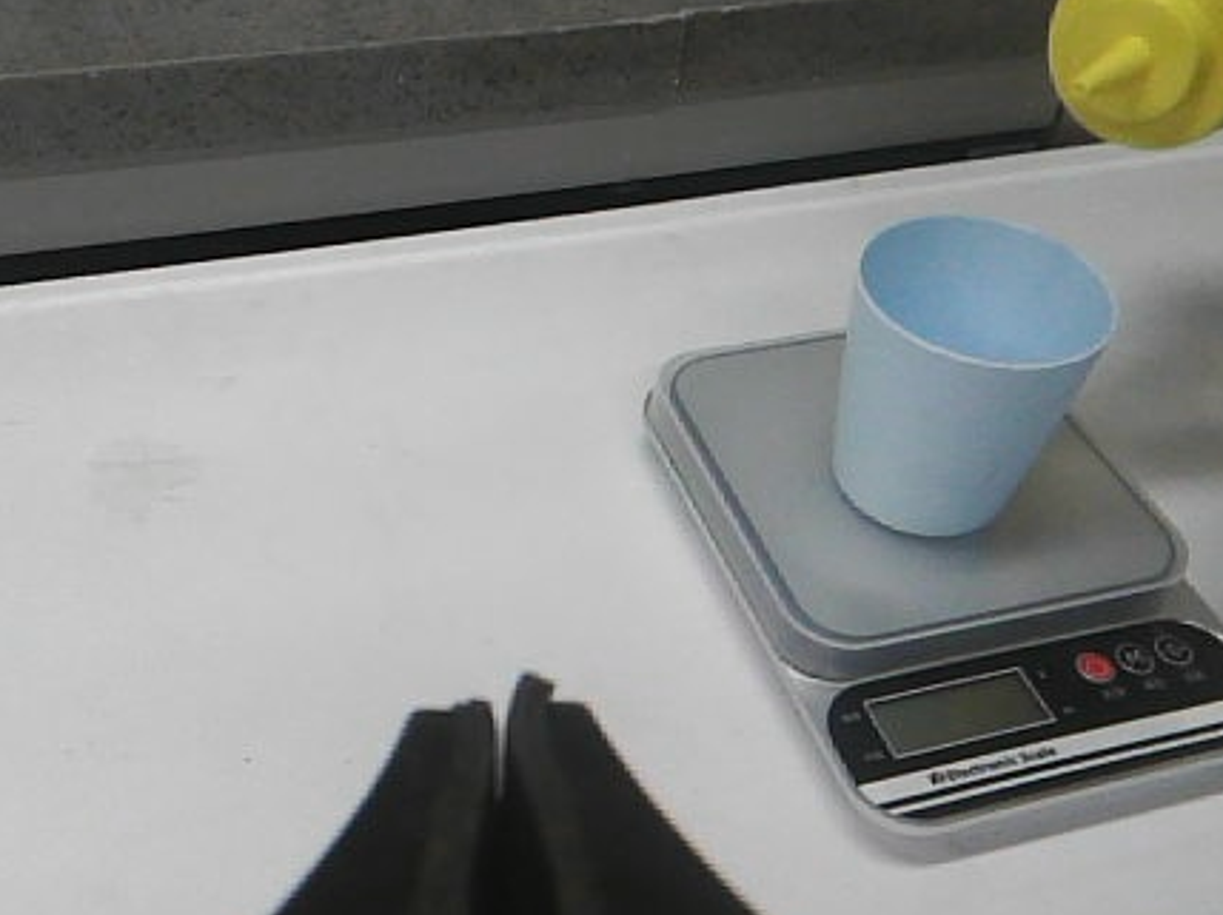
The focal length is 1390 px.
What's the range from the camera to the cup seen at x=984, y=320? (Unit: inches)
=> 18.0 in.
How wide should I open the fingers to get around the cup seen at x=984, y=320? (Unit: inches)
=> 2.6 in.
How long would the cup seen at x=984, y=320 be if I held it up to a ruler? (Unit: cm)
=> 9.9 cm.
